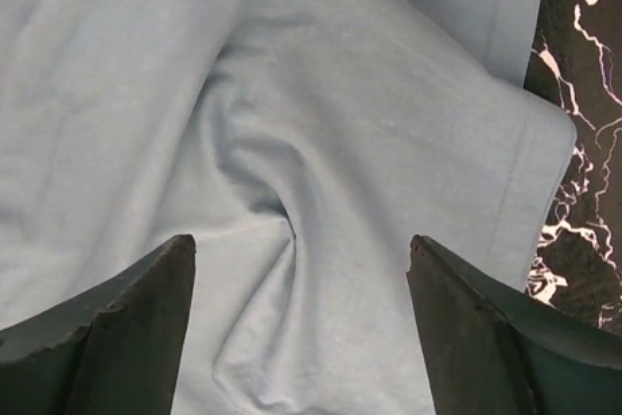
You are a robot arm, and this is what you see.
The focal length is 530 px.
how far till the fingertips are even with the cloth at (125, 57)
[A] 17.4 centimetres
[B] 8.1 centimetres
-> [A] 17.4 centimetres
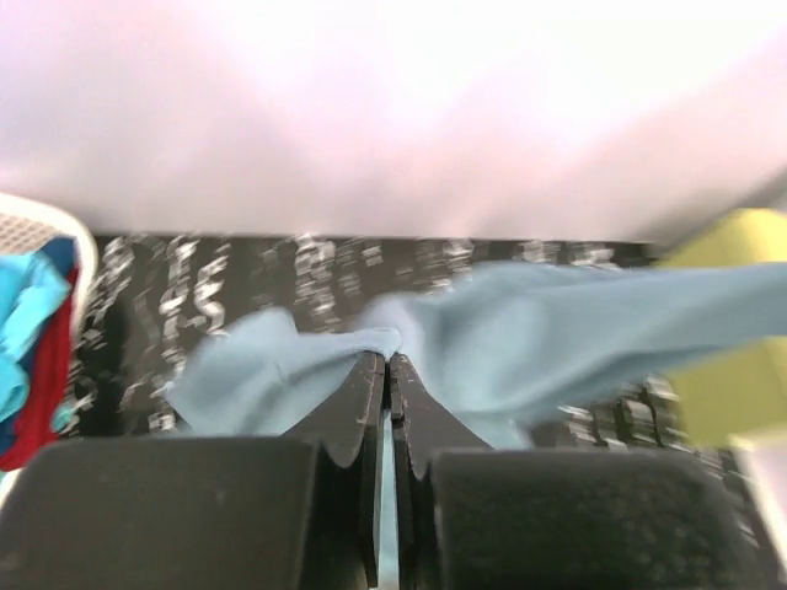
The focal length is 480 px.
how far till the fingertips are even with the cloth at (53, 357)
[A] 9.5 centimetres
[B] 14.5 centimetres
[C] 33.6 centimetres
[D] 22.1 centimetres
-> [B] 14.5 centimetres
